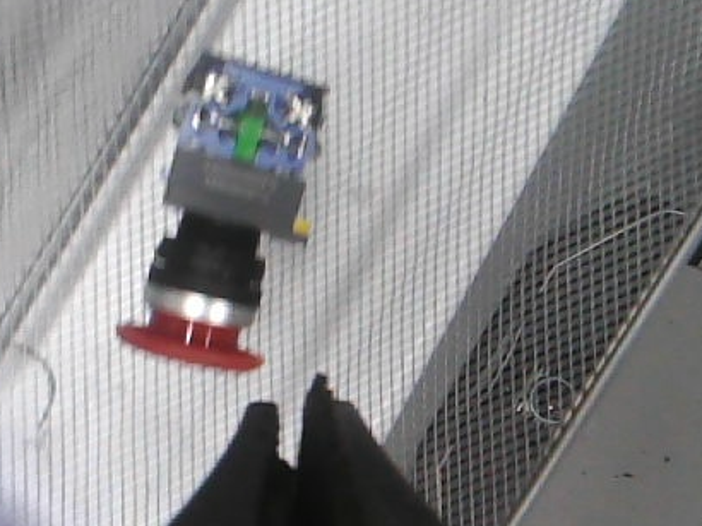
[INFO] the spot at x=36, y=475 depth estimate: 299 mm.
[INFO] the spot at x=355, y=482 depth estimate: 88 mm.
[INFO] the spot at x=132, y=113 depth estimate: 305 mm.
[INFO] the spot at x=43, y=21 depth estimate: 295 mm.
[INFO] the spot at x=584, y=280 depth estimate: 306 mm.
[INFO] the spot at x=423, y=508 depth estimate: 85 mm.
